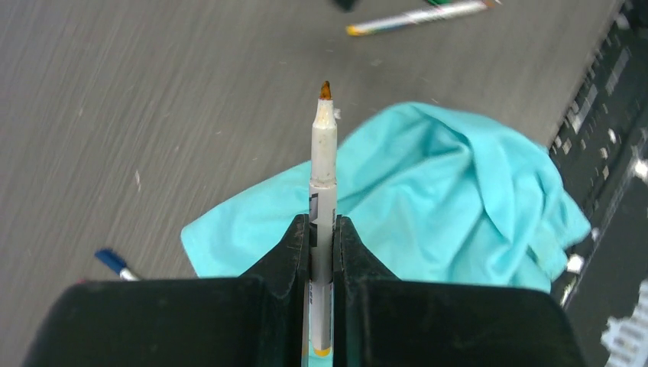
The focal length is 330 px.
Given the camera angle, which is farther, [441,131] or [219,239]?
[219,239]

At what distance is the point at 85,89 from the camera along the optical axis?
404 mm

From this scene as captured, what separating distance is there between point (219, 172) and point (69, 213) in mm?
204

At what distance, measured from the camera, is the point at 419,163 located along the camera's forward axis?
0.965 ft

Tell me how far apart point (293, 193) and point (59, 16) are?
401 millimetres

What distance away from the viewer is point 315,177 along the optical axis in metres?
0.107

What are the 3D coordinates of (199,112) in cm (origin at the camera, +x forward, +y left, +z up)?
(36.8, 13.8, 8.1)

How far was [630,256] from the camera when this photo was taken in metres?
0.268

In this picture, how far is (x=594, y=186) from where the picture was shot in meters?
0.279

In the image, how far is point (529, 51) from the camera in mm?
300

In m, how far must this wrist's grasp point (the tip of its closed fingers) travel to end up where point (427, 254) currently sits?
0.148

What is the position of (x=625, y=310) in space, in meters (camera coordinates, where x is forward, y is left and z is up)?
(0.267, -0.246, -0.102)

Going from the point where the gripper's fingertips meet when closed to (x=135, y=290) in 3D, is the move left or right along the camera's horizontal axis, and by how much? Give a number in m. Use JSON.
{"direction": "left", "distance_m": 0.017}

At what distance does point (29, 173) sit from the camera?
0.413 metres

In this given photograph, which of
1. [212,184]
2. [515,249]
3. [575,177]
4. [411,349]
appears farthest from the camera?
[212,184]

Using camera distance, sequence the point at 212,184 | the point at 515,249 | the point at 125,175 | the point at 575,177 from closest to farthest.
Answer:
the point at 515,249 < the point at 575,177 < the point at 212,184 < the point at 125,175

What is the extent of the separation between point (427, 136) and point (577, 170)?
13.3 cm

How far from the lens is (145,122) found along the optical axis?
1.254 feet

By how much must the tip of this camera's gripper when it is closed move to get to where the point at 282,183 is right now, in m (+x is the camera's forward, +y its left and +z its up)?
(0.166, 0.037, 0.020)

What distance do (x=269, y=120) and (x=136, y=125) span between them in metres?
0.166

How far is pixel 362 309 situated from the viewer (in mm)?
44

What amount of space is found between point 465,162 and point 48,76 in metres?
0.505

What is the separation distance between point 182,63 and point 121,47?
91 mm

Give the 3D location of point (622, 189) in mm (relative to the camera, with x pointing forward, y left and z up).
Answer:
(273, -250, -4)

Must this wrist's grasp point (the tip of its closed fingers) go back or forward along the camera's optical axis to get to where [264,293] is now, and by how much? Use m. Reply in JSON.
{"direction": "back", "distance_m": 0.107}

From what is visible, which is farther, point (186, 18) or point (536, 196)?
point (186, 18)

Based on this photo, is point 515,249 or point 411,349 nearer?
point 411,349
